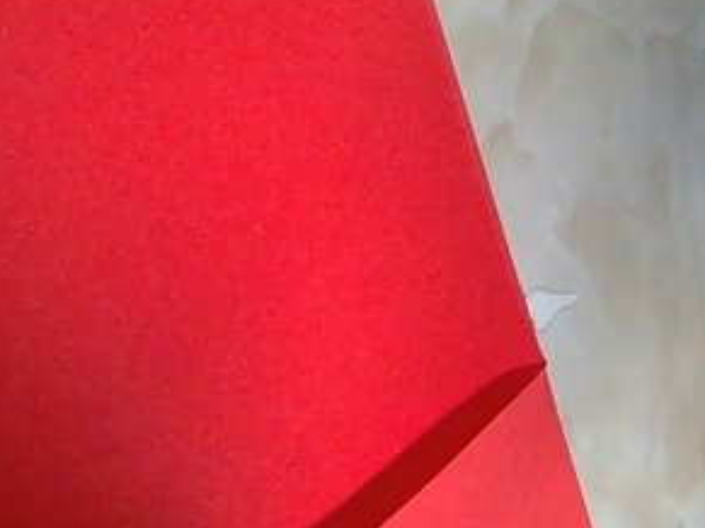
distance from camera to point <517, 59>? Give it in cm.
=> Depth: 16.3 cm.
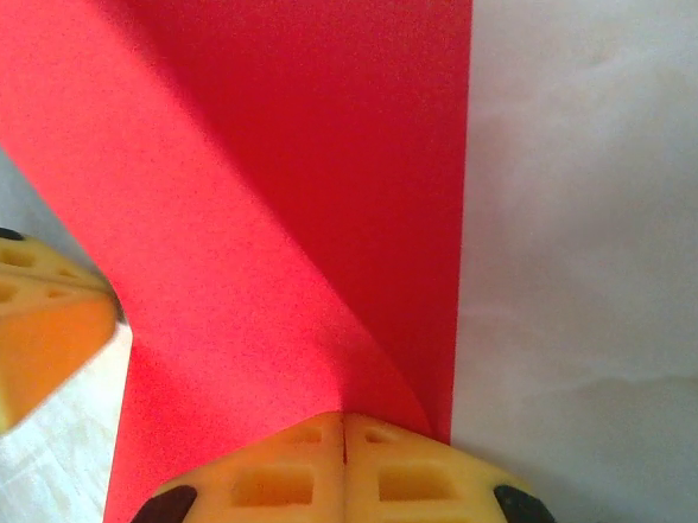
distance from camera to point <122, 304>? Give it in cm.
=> Depth: 13.3 cm.
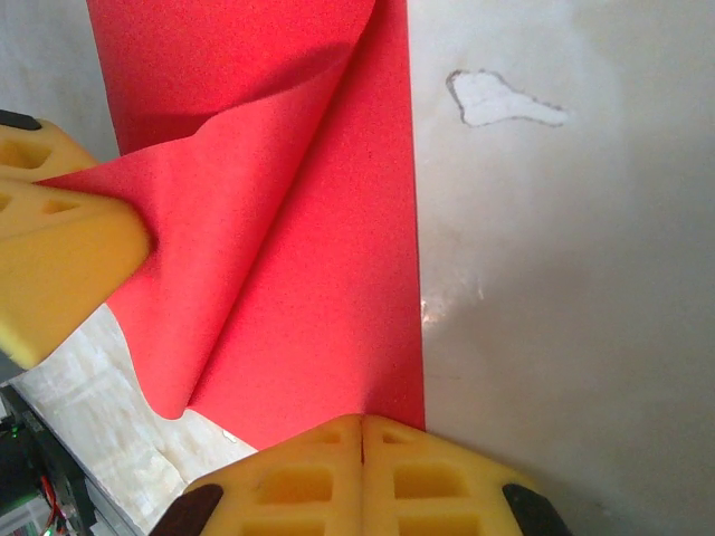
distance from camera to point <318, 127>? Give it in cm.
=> Depth: 7.8 cm.
